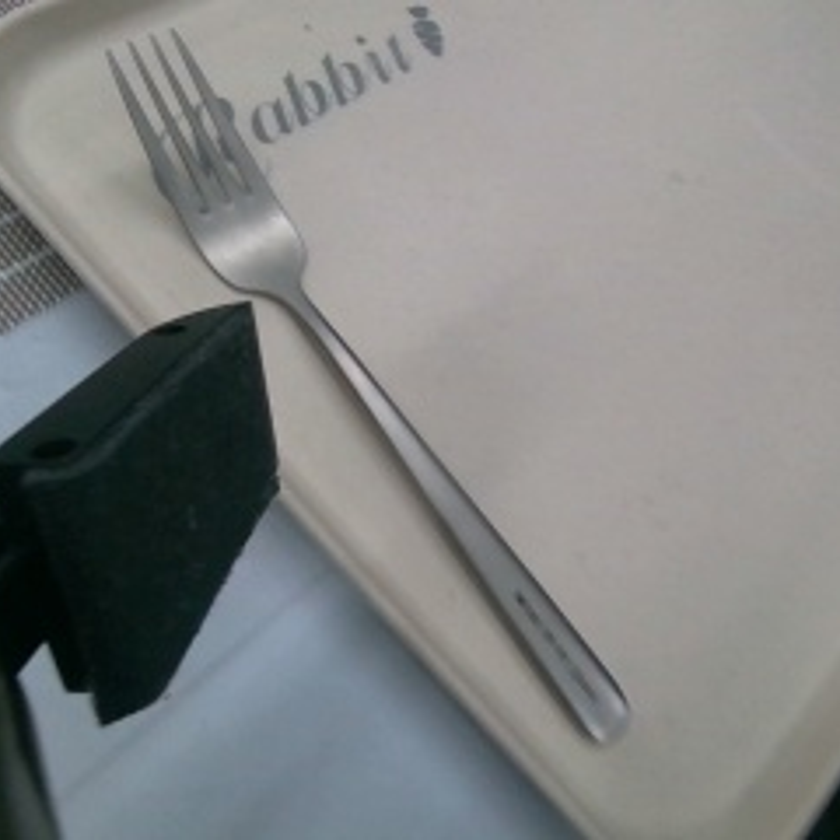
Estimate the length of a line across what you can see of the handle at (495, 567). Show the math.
True span: about 12.8 cm
Opposite edges: (295, 301), (619, 733)
Apparent span = sqrt((619 - 295)^2 + (733 - 301)^2) = 540 px
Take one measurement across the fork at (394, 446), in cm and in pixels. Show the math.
True span: about 20.9 cm
Opposite edges: (130, 55), (592, 740)
Apparent span = sqrt((592 - 130)^2 + (740 - 55)^2) = 826 px
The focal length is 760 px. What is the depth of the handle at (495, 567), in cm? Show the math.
Depth = focal length * true span / apparent span = 760 * 12.8 / 540 = 18.0 cm
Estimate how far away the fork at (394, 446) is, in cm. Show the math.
Depth = focal length * true span / apparent span = 760 * 20.9 / 826 = 19.2 cm
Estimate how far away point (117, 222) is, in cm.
18.5
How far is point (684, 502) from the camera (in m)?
0.196
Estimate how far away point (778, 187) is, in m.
0.245
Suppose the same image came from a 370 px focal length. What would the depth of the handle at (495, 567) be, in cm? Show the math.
Depth = focal length * true span / apparent span = 370 * 12.8 / 540 = 8.8 cm
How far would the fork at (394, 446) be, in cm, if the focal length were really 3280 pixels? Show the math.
Depth = focal length * true span / apparent span = 3280 * 20.9 / 826 = 83.0 cm
